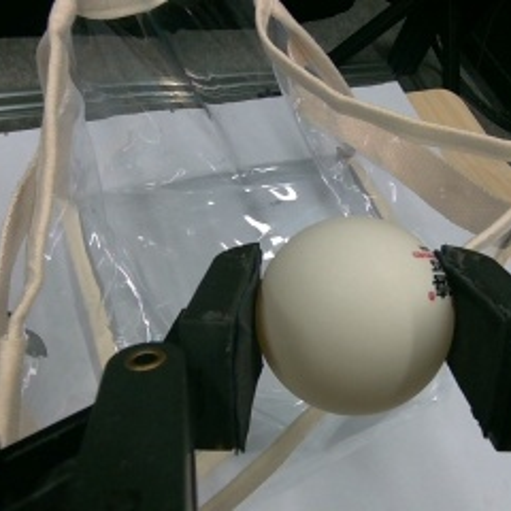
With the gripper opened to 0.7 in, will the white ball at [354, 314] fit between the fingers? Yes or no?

no

